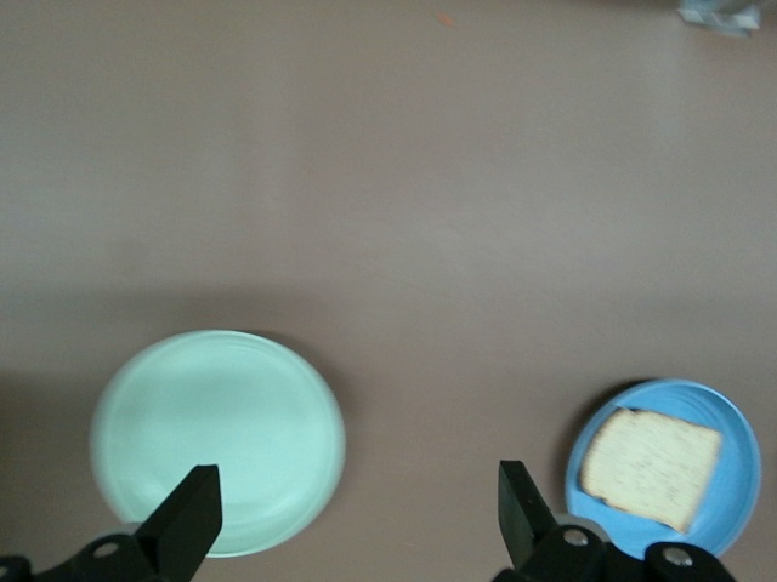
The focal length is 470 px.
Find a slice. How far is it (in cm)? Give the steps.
Pixel: (648, 463)
Edge pixels: (631, 512), (666, 416)
Span in pixels = √((666 − 631)² + (512 − 416)²) = 102 px
True span ≈ 10.0 cm
Distance from the camera = focal length × true span / span in pixels = 470 × 10.0 / 102 = 46.1 cm
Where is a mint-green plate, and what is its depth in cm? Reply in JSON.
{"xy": [227, 399], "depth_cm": 41.3}
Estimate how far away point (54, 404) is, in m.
0.404
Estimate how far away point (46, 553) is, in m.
0.413
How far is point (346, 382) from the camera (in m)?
0.431
